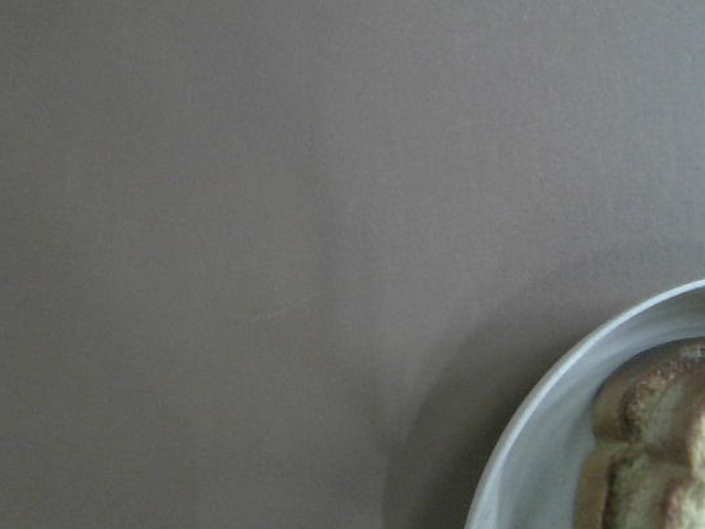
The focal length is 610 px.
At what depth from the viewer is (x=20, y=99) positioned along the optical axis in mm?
174

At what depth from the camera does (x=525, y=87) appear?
0.658 ft

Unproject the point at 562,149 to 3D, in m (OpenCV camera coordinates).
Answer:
(0.069, -0.038, 0.202)

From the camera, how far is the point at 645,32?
0.209m

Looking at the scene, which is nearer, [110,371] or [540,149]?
[110,371]

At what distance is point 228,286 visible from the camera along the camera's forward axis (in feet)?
0.599

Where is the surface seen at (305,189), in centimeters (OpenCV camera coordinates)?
(-1.4, -2.3, 18.7)

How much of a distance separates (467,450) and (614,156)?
0.359 ft

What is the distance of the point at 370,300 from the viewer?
190mm

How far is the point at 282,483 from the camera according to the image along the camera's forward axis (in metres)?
0.184

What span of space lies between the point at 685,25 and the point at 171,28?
17.1cm

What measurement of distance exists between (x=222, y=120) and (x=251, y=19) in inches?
1.25

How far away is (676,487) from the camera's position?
15.2 centimetres

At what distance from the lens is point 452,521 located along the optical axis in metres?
0.191

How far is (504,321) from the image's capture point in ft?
0.645

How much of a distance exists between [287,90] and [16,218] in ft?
0.279

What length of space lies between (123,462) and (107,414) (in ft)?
0.047

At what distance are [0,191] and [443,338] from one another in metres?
0.135

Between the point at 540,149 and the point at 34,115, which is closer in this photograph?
the point at 34,115

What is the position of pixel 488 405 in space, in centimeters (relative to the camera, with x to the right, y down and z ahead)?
(4.4, 4.5, 19.5)
